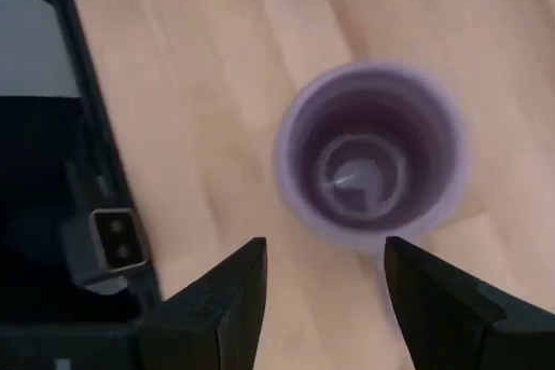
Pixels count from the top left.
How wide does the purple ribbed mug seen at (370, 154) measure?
Around 7.8 cm.
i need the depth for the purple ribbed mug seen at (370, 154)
Around 23.9 cm.
